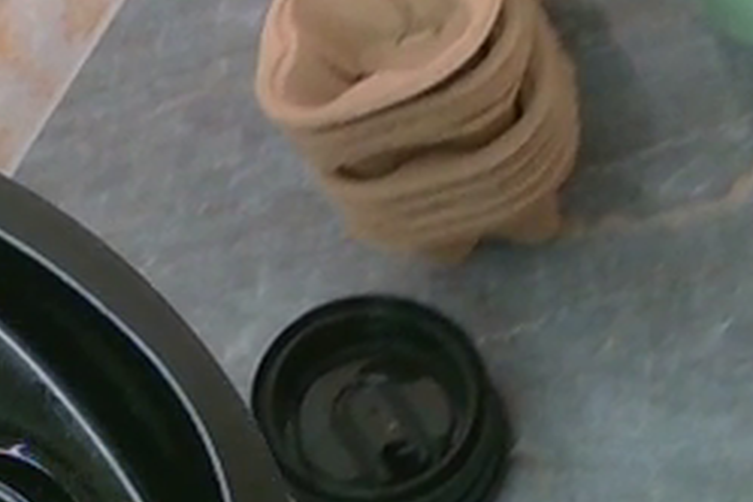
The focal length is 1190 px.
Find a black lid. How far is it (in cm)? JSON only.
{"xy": [382, 415], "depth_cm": 44.9}
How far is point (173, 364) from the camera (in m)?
0.082
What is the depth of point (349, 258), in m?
0.567
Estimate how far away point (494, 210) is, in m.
0.462
